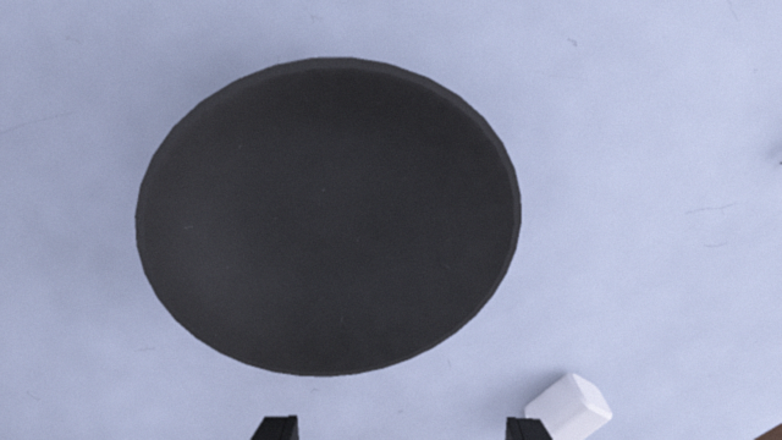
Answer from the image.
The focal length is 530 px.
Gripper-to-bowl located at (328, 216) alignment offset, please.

left: 3.3 cm, up: 2.1 cm

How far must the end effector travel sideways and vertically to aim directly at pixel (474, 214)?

right: 3.1 cm, up: 2.5 cm

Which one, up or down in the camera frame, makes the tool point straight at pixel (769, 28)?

up

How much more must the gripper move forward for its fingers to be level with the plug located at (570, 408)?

15.6 cm

